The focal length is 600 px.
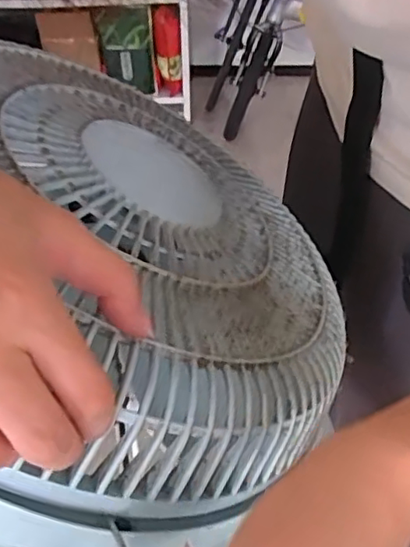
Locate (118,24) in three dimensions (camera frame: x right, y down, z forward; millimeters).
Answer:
(-251, -727, 1788)

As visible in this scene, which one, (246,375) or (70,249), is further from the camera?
(246,375)

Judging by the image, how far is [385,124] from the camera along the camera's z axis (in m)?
0.392

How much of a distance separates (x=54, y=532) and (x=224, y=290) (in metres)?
0.133

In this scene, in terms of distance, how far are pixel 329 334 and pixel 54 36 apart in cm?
164.2

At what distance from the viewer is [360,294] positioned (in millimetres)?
456

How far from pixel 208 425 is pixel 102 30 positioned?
1.738 metres

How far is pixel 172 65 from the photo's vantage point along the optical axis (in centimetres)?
180.3

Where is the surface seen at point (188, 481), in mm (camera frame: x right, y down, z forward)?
(-7, 91, 264)

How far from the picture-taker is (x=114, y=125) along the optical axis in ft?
1.140

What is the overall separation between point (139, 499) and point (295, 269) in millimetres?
178

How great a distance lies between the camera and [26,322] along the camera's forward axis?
0.190 m

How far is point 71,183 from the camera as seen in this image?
0.987 ft

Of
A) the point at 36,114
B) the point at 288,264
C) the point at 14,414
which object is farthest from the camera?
the point at 288,264

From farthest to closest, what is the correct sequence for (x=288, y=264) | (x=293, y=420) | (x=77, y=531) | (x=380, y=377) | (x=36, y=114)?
(x=380, y=377) → (x=288, y=264) → (x=36, y=114) → (x=293, y=420) → (x=77, y=531)

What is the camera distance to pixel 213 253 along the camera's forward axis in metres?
0.323

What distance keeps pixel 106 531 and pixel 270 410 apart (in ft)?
0.290

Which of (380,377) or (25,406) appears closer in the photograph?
(25,406)

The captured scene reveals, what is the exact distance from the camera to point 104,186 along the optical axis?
30.9 cm

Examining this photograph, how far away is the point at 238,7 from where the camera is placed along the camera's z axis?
70.28 inches

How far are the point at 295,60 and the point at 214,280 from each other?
1.547 m

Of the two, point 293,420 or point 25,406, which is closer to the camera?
point 25,406

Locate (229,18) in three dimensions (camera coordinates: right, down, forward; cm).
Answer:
(7.7, -77.0, 182.8)
